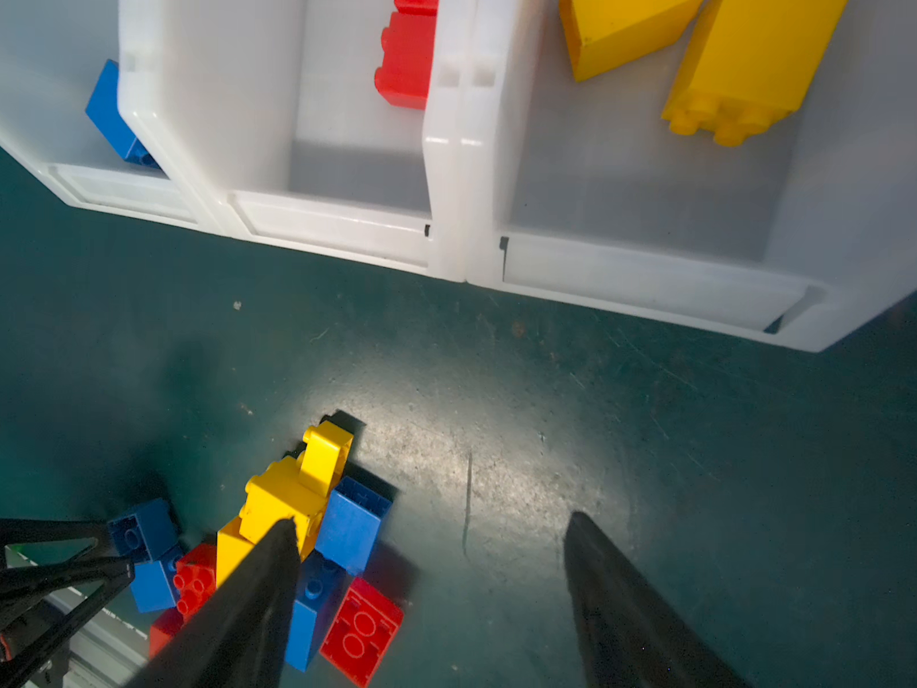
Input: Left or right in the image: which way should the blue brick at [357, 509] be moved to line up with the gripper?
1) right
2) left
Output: 1
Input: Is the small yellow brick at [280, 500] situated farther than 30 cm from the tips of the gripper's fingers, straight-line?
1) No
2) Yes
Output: 1
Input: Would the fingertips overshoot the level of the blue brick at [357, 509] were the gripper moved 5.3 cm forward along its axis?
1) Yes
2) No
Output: 2
